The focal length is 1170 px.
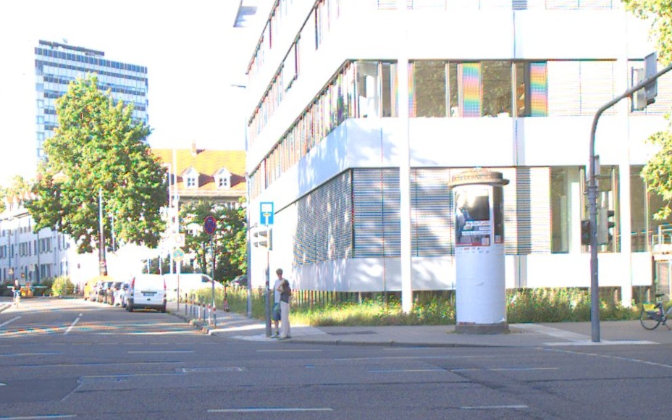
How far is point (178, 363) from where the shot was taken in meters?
21.8

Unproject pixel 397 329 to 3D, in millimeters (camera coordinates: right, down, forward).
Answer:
(1731, 3209, 32886)

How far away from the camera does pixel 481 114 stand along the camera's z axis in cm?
4343

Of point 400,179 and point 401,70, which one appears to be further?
point 400,179

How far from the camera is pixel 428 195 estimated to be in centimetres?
4289

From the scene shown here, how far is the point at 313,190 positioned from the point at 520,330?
73.9 ft

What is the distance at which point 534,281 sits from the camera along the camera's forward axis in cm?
4312

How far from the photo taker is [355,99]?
42.8 meters

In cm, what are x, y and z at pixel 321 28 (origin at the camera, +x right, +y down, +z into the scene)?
(-60, -734, 5020)

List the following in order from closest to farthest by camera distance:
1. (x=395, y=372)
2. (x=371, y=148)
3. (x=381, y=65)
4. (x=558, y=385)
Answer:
(x=558, y=385) → (x=395, y=372) → (x=371, y=148) → (x=381, y=65)

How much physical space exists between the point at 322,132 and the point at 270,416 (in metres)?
37.8

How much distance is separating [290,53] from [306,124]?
6979mm

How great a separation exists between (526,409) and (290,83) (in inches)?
1908

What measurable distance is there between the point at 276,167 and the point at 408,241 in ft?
105

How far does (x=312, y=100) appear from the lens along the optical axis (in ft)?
171

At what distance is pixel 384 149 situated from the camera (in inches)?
1677

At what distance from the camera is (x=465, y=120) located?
4310 cm

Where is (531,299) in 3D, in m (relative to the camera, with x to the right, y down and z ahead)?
(5.91, 2.58, 35.53)

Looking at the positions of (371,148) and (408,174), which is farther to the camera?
(371,148)

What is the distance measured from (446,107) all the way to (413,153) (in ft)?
19.3

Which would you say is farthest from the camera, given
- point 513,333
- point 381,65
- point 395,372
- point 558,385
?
point 381,65

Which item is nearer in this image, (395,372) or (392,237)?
(395,372)

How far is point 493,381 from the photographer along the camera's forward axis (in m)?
17.1
